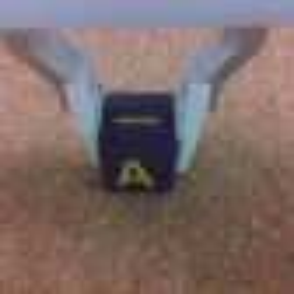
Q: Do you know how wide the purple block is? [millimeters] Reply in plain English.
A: The span of the purple block from edge to edge is 34 mm.
